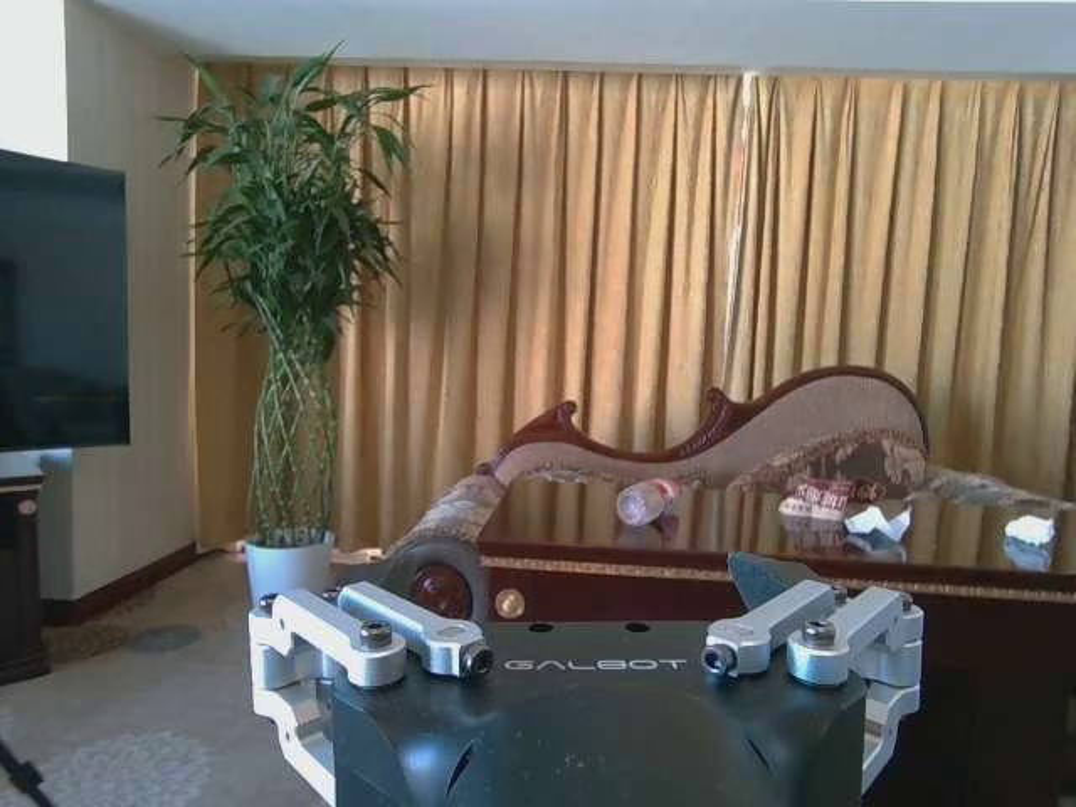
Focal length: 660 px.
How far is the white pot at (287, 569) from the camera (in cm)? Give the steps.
Physical span ≈ 28.2 cm
Edge pixels: (248, 572), (328, 566)
Span in pixels = √((328 − 248)² + (572 − 566)²) = 80 px
Depth = focal length × physical span ÷ span in pixels = 660 × 28.2 ÷ 80 = 232.7 cm
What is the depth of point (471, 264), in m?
3.078
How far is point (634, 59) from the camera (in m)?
2.731
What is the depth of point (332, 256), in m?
2.373
